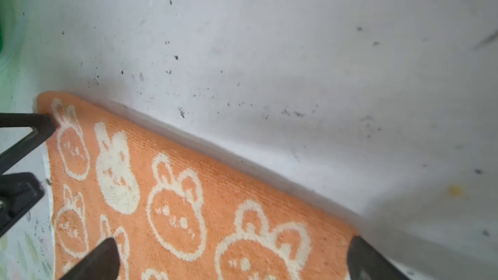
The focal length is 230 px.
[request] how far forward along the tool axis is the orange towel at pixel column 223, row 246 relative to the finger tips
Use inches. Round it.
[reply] about 1 inch
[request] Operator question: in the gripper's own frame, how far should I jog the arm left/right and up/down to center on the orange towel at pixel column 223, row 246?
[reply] 0.4 centimetres left, 3.2 centimetres down
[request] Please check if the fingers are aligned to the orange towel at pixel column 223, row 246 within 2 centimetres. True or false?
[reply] false
